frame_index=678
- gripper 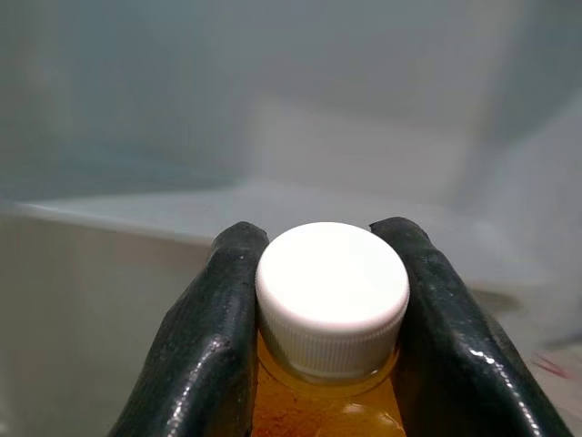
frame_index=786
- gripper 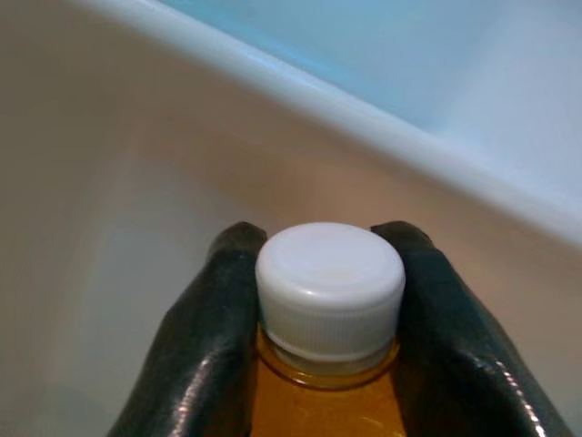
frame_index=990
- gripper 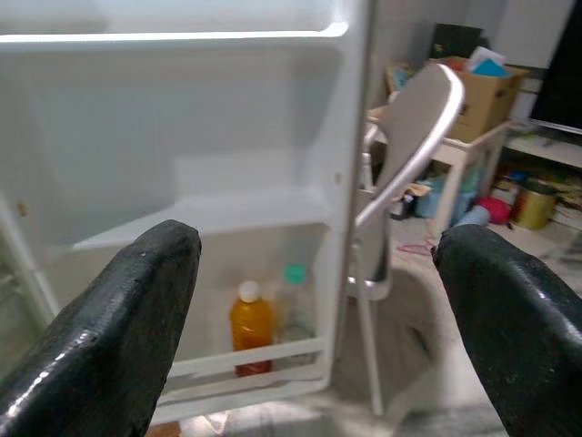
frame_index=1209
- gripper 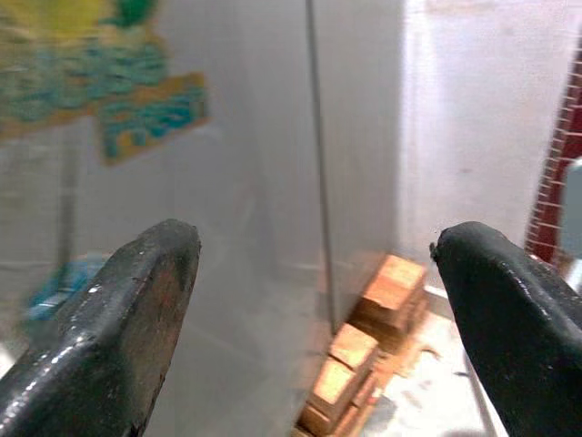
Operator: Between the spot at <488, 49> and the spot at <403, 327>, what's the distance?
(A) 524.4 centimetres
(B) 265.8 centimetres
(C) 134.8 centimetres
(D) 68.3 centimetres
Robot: D
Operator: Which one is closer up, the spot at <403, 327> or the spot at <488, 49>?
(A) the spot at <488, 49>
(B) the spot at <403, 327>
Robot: A
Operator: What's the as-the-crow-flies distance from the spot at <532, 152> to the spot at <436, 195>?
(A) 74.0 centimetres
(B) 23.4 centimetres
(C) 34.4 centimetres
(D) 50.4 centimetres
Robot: B
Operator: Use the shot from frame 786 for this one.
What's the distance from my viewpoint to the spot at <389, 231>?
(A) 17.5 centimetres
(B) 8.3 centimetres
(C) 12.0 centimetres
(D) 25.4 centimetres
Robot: B
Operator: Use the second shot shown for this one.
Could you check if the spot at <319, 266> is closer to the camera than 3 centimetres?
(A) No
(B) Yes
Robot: A
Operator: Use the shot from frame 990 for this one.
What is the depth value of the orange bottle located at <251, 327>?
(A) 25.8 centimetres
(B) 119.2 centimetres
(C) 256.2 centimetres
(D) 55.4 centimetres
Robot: D
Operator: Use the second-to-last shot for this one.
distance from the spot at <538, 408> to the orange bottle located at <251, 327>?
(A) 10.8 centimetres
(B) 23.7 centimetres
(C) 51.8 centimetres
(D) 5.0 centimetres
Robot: C
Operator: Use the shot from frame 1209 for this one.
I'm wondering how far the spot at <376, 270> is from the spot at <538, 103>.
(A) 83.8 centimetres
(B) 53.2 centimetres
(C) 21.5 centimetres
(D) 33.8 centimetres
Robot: B
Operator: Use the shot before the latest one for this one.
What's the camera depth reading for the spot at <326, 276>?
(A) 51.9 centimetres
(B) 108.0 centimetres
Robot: A
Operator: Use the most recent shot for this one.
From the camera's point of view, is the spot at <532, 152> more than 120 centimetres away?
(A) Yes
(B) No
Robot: B
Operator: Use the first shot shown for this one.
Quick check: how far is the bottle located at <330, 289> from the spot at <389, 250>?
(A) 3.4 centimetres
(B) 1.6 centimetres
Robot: B
